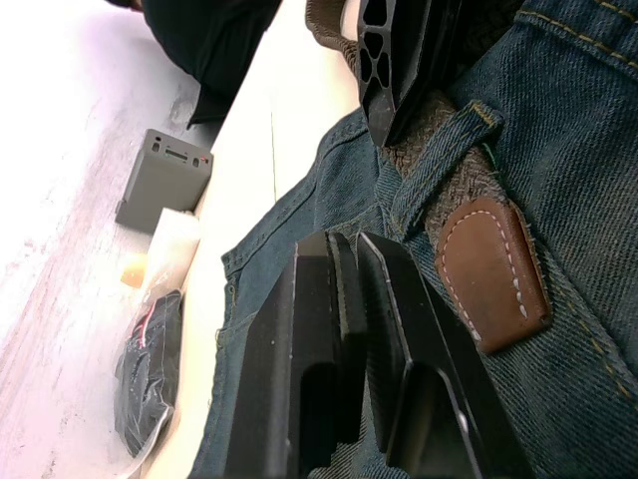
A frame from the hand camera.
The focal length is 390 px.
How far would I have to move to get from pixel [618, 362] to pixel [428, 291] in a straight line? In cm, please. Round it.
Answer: 5cm.
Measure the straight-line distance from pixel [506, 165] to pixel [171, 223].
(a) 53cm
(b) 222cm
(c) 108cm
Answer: a
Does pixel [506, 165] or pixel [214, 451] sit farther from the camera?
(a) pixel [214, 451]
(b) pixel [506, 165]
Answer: a
